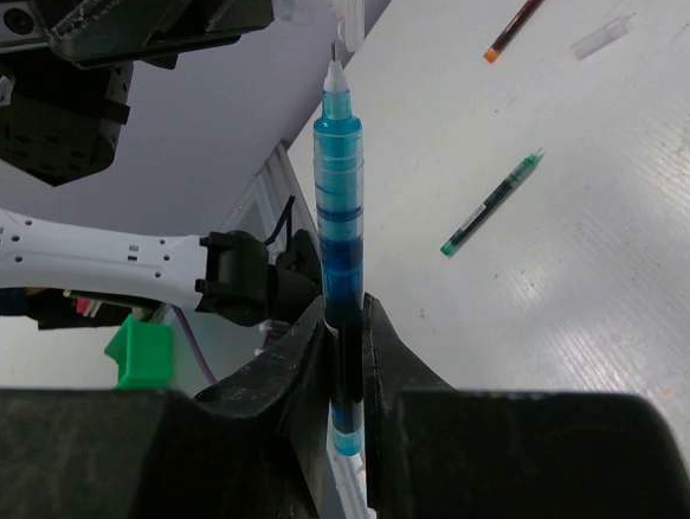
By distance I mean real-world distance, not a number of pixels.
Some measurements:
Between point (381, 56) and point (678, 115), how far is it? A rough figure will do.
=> 38 centimeters
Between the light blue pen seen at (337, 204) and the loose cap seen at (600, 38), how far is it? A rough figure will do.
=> 38 centimeters
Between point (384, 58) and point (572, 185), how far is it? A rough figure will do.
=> 33 centimeters
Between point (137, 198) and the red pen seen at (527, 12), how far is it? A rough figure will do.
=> 60 centimeters
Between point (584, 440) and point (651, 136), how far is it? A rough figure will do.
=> 36 centimeters
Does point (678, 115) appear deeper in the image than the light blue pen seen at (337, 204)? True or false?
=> True
